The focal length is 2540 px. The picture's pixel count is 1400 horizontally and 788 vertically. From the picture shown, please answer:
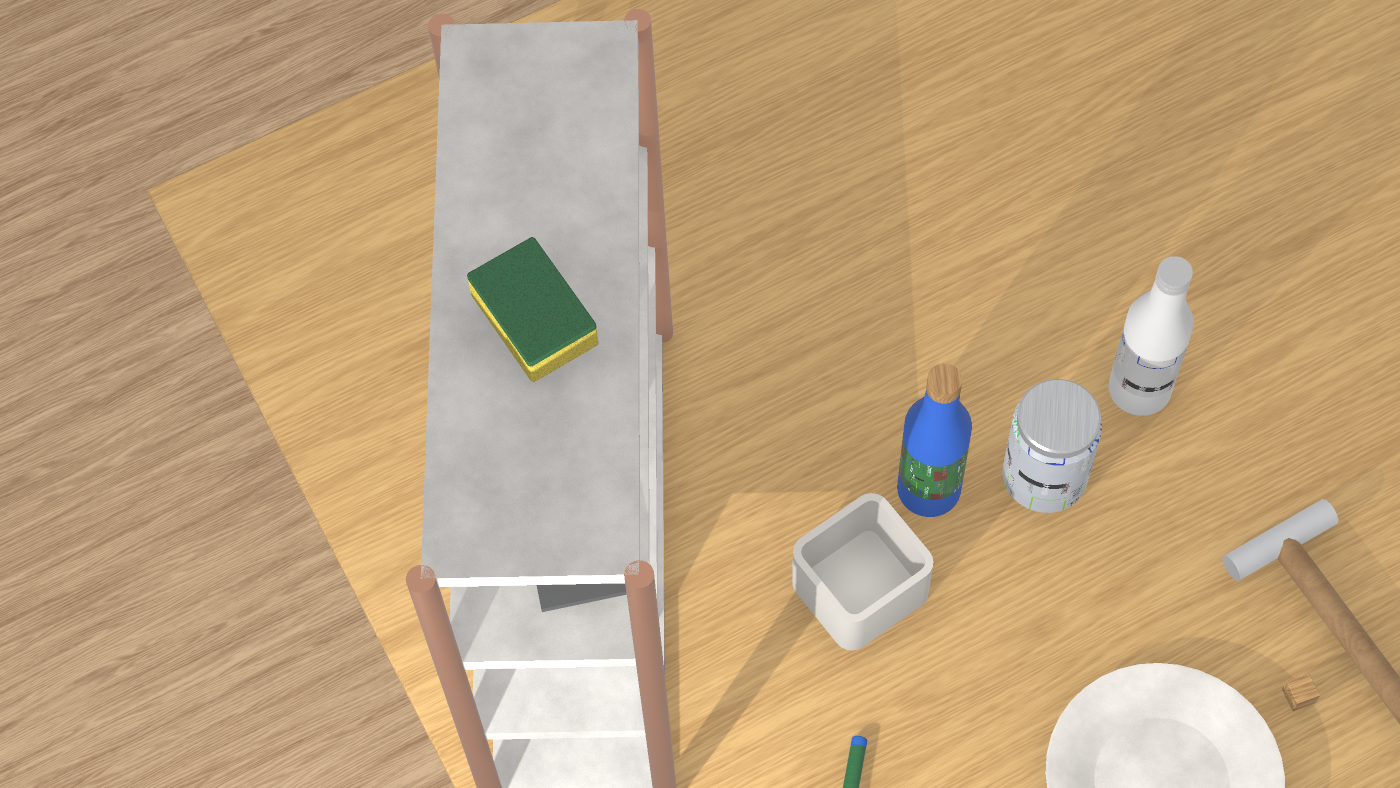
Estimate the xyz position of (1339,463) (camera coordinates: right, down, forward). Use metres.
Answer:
(0.599, 0.065, 2.384)

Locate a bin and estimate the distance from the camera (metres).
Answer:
(861,571), 2.345 metres

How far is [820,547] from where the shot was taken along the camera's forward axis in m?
2.317

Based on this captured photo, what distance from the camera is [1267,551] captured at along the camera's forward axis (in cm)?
232.1

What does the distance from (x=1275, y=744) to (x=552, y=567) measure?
0.787 m

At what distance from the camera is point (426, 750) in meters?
3.066

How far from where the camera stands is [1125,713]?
227.5 centimetres

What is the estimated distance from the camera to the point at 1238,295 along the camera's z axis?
2464 millimetres

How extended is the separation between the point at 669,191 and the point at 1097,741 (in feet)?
2.268

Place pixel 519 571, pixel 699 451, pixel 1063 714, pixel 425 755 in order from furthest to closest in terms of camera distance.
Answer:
1. pixel 425 755
2. pixel 699 451
3. pixel 1063 714
4. pixel 519 571

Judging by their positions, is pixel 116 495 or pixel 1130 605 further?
pixel 116 495

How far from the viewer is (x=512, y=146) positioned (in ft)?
6.340

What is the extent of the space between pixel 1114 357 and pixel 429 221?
684 millimetres

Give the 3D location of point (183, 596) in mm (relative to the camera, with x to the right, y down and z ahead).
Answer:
(-642, 252, 3160)

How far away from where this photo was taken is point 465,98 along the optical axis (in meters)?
1.952

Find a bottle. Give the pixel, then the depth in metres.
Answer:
(935, 446), 2.238 metres

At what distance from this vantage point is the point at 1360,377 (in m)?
2.422

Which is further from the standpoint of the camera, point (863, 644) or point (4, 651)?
point (4, 651)

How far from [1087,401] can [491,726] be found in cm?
60.8
